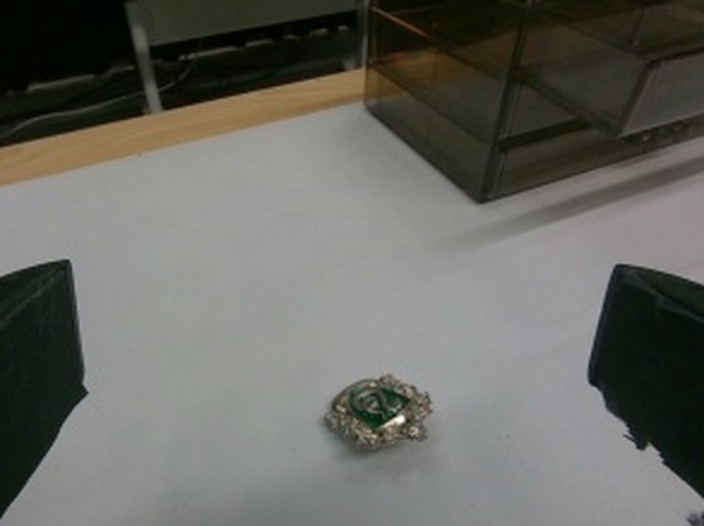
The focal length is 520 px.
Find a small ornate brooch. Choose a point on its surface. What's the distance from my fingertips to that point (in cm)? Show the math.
Where the fingertips would meet: at (330, 296), depth ≈ 11.4 cm
Small ornate brooch: at (380, 411), depth ≈ 18.8 cm
Ahead = object depth - fingertip depth = 18.8 - 11.4 = 7.4 cm
Right of the fingertips ≈ 2.4 cm
Down from the fingertips ≈ 4.6 cm
Straight-line distance = √(ahead² + right² + down²) = √(7.4² + 2.4² + 4.6²) = 9.0 cm
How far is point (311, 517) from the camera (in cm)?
17.1
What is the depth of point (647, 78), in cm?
18.9
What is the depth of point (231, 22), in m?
1.644
